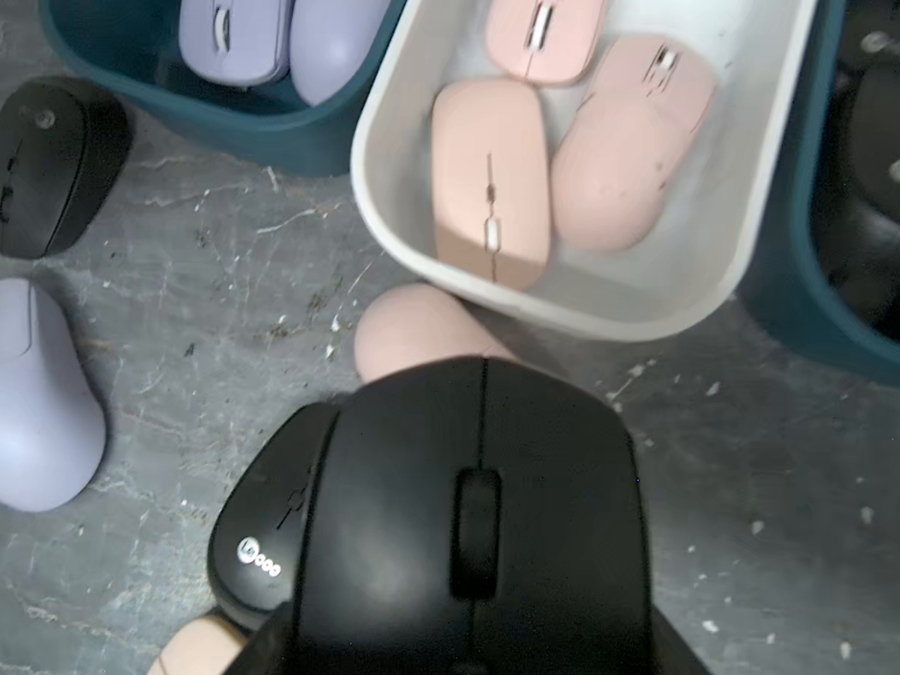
<question>Longest side of the pink mouse at pixel (643, 109) — how long (inches)? No need to be exact. Format: JSON</question>
<answer>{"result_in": 4}</answer>
<question>Is the pink mouse at pixel (643, 109) more than 1.4 in in width? Format: JSON</question>
<answer>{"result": true}</answer>
<question>Give me the depth of the black mouse at pixel (60, 137). I need it in inches. No need to be exact. Format: JSON</question>
<answer>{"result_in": 10}</answer>
